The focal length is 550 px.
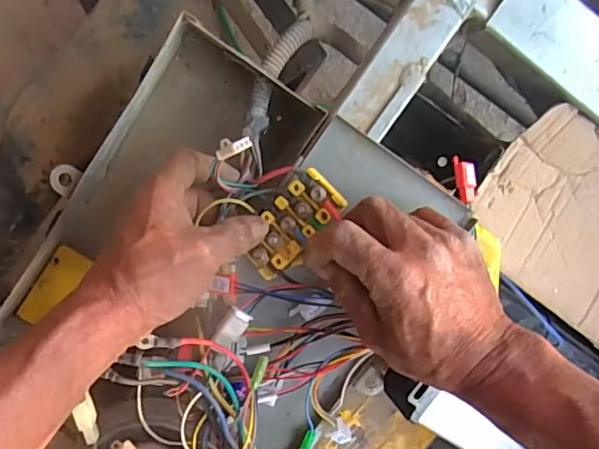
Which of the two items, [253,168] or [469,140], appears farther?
[469,140]

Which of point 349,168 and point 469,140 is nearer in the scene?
point 349,168

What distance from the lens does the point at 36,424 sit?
272 millimetres

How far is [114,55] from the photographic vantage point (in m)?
0.574

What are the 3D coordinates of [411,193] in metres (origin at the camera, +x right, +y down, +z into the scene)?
(0.082, -0.023, 0.400)

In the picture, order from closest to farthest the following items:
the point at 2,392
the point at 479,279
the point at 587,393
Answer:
the point at 2,392
the point at 587,393
the point at 479,279

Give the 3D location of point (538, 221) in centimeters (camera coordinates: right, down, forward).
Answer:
(18.7, -0.3, 42.8)

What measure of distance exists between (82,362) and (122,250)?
67 millimetres

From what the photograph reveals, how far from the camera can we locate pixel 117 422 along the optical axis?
390 mm

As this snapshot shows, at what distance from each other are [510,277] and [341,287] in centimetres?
15.3

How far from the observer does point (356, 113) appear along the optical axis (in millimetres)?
396

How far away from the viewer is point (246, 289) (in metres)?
0.380

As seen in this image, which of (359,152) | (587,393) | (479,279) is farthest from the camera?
(359,152)

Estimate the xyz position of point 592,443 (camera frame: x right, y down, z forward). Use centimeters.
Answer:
(14.5, 10.8, 27.0)

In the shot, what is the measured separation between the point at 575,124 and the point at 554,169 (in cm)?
3.6

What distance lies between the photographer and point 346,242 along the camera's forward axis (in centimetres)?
32.2

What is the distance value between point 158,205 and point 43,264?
0.201m

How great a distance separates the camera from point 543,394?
0.292 meters

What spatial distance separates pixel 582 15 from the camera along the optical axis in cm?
39.0

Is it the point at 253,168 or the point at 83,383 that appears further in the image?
the point at 253,168

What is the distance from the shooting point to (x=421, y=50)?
0.388 metres

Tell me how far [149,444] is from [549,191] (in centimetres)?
35.7

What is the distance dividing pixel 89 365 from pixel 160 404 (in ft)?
0.340
